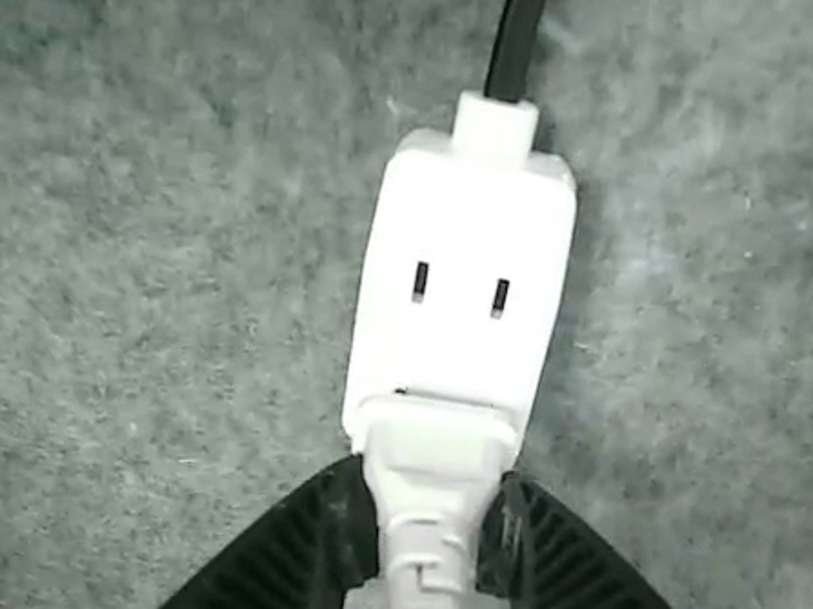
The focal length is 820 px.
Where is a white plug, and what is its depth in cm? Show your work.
Pixel: (470, 244)
Edge pixels: (354, 342), (539, 379)
Apparent size = √((539 - 354)² + (379 - 342)²) = 189 px
Actual size ≈ 2.9 cm
Distance = focal length · actual size / apparent size = 820 · 2.9 / 189 = 12.6 cm
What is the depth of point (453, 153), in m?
0.12
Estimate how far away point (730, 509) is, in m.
0.16
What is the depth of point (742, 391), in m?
0.15
